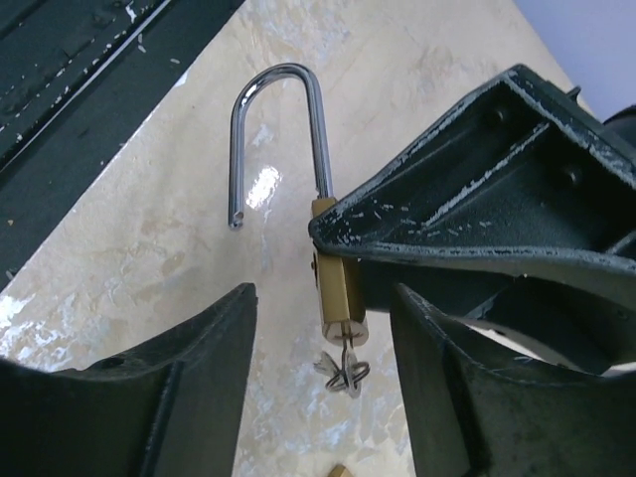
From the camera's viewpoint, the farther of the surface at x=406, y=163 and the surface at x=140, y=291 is the surface at x=140, y=291.
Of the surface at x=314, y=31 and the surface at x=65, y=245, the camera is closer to the surface at x=65, y=245.
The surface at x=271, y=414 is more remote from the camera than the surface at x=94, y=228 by 4.2 cm.
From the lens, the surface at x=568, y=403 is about 4.5 cm away.
